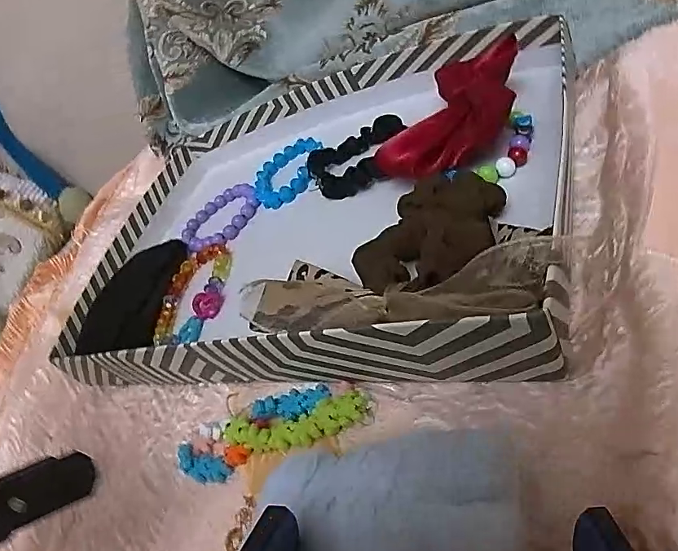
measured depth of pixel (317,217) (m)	0.29
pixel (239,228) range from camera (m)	0.34
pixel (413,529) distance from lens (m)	0.10
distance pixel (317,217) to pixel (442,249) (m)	0.13
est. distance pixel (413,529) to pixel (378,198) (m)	0.19
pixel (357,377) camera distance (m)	0.18
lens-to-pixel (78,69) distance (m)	0.64
